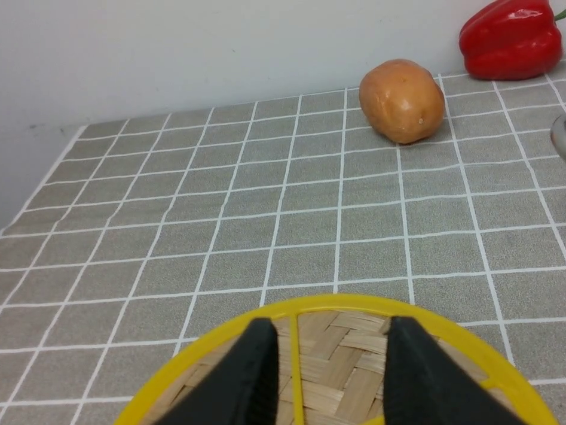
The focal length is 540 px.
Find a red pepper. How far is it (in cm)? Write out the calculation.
Pixel: (510, 38)
Edges: (459, 40), (561, 40)
Span in pixels = 561 - 459 = 102 px
Actual span ≈ 9.0 cm
Distance = focal length × actual span / span in pixels = 540 × 9.0 / 102 = 47.6 cm
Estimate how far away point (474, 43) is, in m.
0.509
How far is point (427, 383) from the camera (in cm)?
8.7
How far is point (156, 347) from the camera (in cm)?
32.7
